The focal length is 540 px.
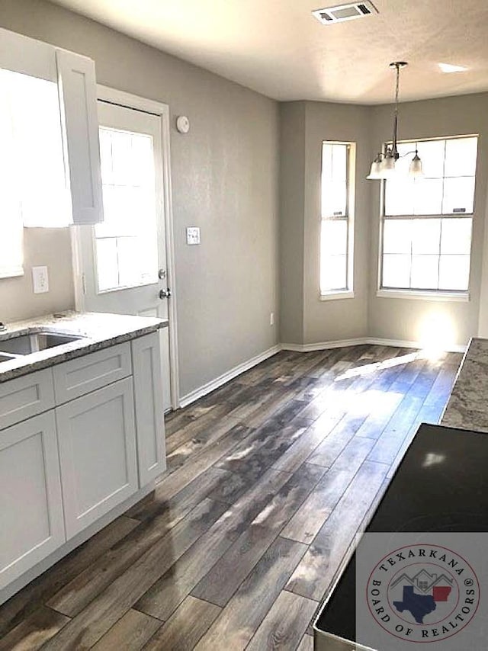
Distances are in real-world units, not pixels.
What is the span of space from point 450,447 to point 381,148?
509 centimetres

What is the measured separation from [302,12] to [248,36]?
1.60 ft

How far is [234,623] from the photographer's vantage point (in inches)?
76.5

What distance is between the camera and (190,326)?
416cm

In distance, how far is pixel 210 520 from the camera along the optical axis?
8.57 feet

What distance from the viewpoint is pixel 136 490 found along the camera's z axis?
2.64 metres

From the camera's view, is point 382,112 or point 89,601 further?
point 382,112

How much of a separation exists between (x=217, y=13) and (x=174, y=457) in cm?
255

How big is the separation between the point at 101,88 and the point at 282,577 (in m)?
2.74

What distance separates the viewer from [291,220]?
18.5ft

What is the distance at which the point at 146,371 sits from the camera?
2650 millimetres

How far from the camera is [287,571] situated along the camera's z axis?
223 cm

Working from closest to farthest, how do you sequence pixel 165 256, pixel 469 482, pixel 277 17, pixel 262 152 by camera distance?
1. pixel 469 482
2. pixel 277 17
3. pixel 165 256
4. pixel 262 152

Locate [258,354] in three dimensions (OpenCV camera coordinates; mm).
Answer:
(142, 288, 5414)

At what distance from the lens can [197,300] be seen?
167 inches

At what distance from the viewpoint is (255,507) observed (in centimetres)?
272

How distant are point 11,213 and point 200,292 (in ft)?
6.19

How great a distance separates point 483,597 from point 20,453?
5.68 feet

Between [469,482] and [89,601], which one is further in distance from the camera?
[89,601]

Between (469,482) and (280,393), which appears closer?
(469,482)

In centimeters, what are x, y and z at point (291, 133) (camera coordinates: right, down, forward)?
(49, -195, 547)

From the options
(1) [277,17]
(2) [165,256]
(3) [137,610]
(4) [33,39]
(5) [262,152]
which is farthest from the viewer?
(5) [262,152]

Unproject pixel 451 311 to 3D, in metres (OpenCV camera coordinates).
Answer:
(2.19, -0.15, 5.66)
